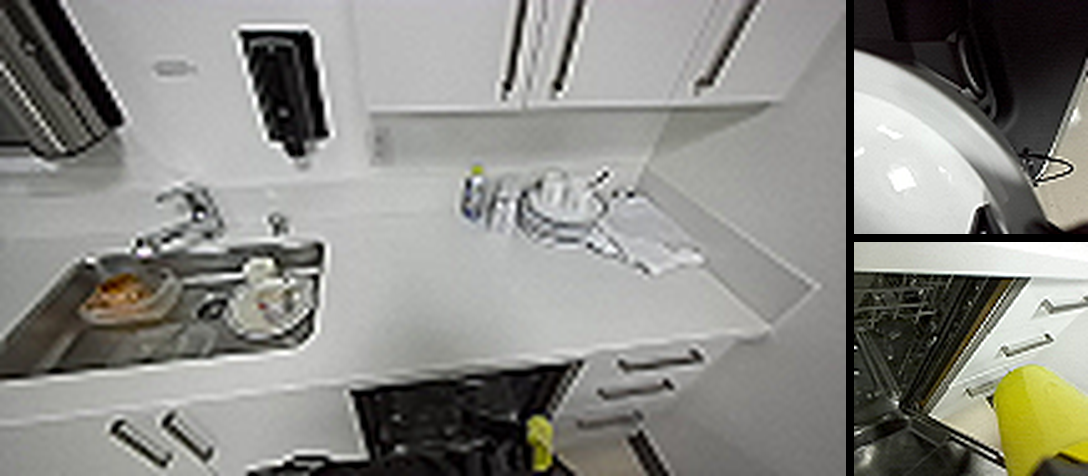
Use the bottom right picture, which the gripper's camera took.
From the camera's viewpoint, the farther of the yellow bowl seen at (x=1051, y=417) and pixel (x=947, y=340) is pixel (x=947, y=340).
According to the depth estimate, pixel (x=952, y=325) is 54 centimetres from the camera.
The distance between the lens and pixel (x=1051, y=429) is 12 centimetres.
